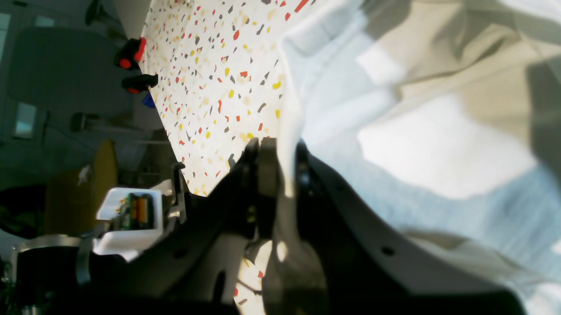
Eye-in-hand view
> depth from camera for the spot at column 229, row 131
~11.4in
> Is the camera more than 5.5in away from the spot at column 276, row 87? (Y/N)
Y
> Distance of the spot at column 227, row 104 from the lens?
~11.7in
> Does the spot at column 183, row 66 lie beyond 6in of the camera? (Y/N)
Y
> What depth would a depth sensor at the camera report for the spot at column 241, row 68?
~11.3in
